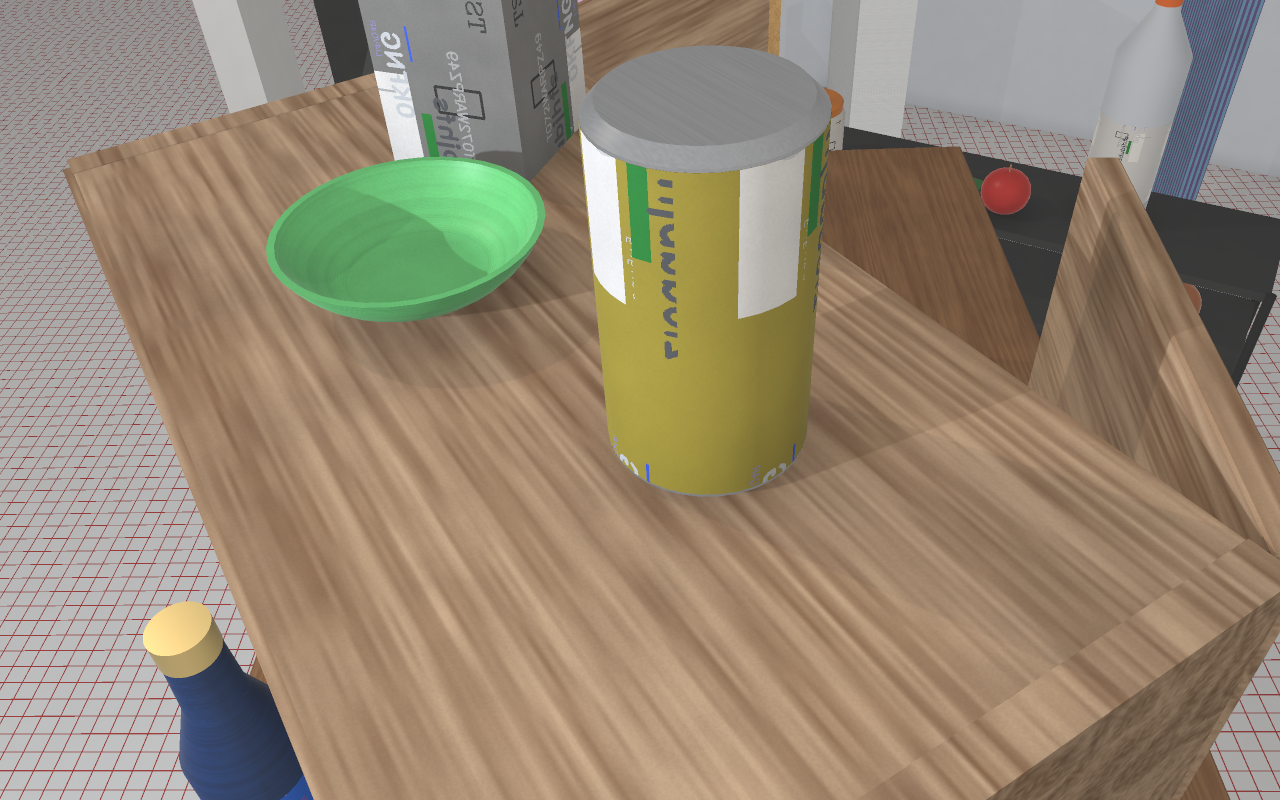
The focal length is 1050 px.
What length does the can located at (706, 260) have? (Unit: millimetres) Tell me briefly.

Approximately 132 mm.

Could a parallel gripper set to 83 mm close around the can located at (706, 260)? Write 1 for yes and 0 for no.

1

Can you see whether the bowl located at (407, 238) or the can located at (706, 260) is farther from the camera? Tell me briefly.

The bowl.

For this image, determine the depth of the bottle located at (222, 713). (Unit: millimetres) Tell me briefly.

496 mm, roughly.

